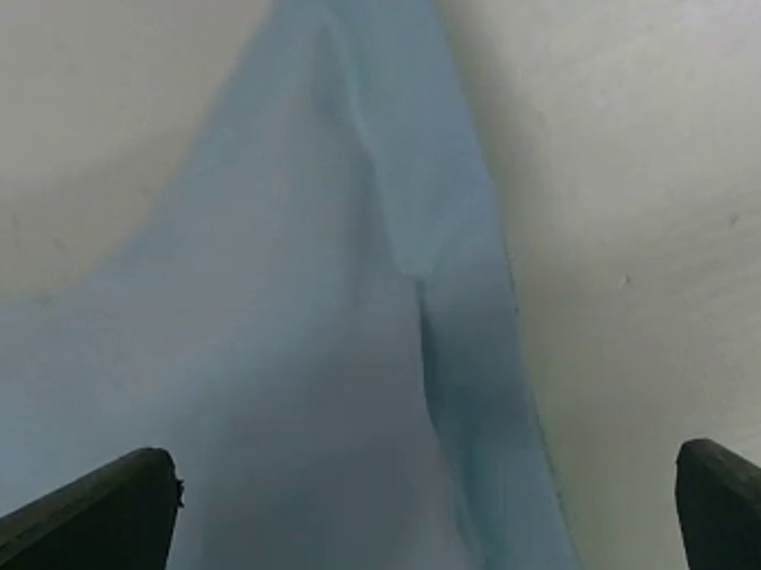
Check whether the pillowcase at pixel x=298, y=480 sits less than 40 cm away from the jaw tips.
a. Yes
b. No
a.

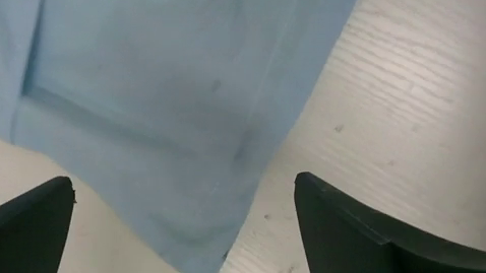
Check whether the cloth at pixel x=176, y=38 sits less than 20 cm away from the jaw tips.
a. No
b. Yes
b.

